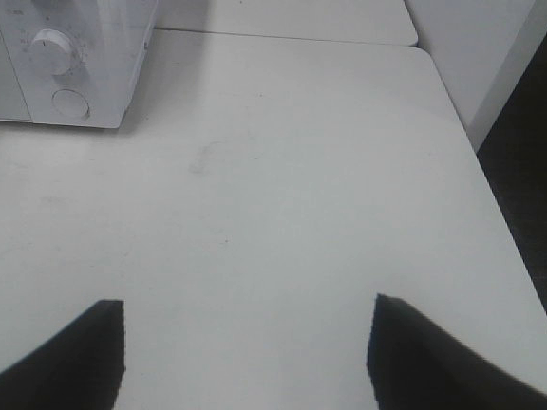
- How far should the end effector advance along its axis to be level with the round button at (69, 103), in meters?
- 0.401 meters
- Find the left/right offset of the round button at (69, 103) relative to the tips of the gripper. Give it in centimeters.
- left 17.6 centimeters
